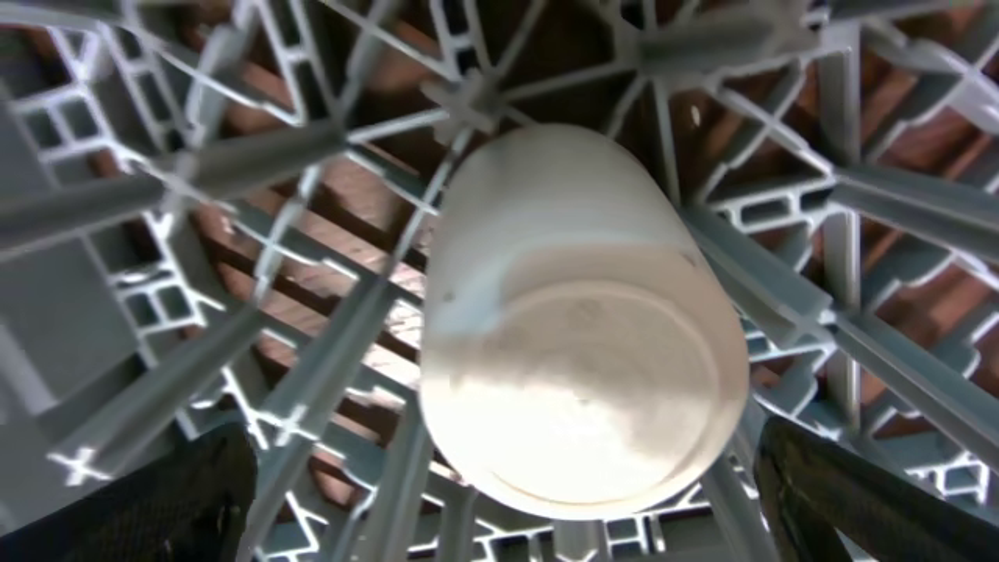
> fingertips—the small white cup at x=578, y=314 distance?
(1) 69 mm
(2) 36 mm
2
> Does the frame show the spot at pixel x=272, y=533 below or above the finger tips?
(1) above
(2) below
2
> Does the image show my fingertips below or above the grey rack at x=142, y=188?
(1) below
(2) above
1
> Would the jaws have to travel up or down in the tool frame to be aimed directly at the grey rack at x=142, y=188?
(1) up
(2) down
1
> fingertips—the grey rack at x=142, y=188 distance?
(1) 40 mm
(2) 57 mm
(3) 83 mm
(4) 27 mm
3
